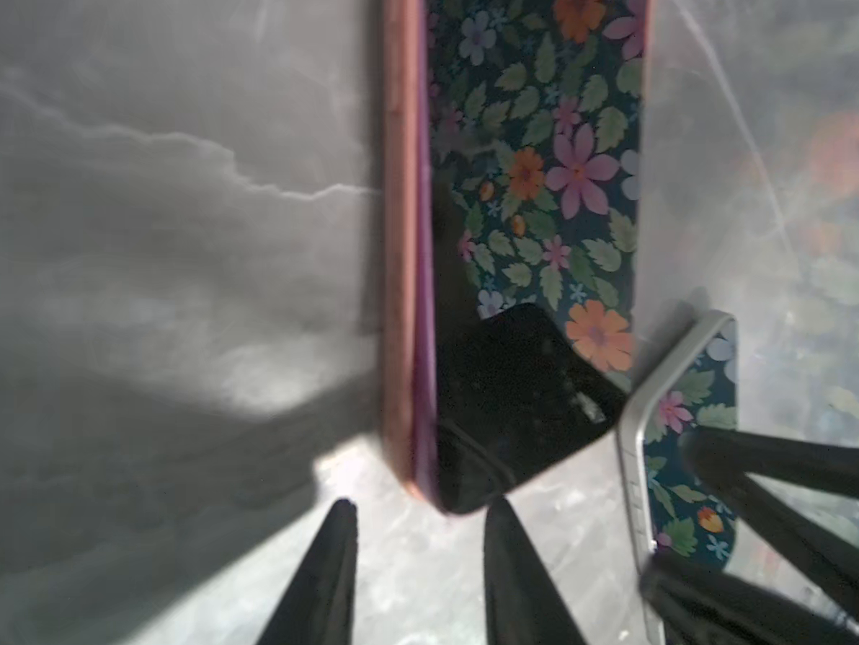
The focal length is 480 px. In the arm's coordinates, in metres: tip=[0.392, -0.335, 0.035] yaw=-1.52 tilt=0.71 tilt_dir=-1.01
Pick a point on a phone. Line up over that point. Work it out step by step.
Phone: pixel (679, 518)
Spot straight below the gripper: (420, 531)
Gap right in the picture: about 0.146 m
Gap up in the picture: about -0.067 m, after correcting for the viewing angle (in raw pixels, the point is above the landing spot)
Picture right, in the arm's axes = (cos(yaw), sin(yaw)) = (cos(-1.52), sin(-1.52)) = (0.051, -0.999)
Picture up, in the arm's axes = (-sin(yaw), cos(yaw)) = (0.999, 0.051)
Move = gap right * picture right + gap up * picture up = 0.146 * (0.051, -0.999) + (-0.067) * (0.999, 0.051) = (-0.059, -0.149) m
Goal = tip + move = (0.392, -0.335) + (-0.059, -0.149) = (0.333, -0.484) m
Distance to move = sqrt((-0.059)^2 + (-0.149)^2) = 0.160 m
Lined up before the move (within 0.02 m)? 0.160 >= 0.02, so no
